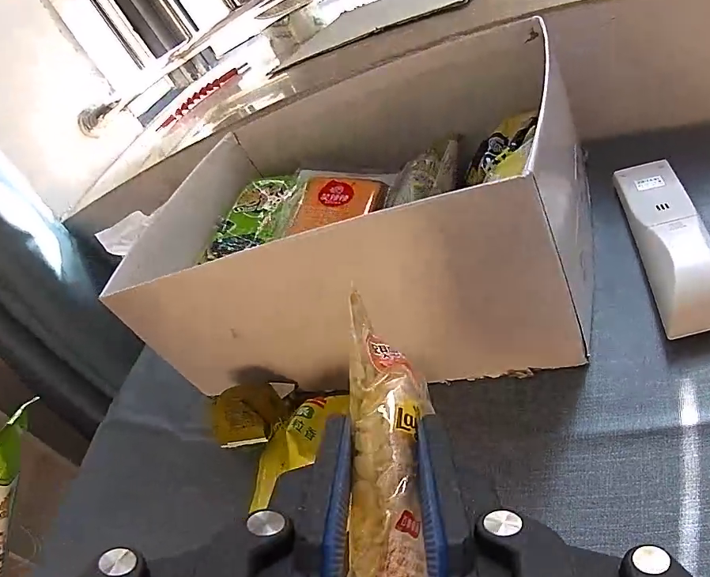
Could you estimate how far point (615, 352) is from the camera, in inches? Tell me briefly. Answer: Estimated at 8.8 inches.
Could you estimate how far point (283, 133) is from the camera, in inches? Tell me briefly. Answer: Estimated at 16.0 inches.
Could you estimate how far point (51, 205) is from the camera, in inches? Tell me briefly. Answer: Estimated at 27.9 inches.
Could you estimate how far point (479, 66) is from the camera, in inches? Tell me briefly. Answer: Estimated at 12.5 inches.
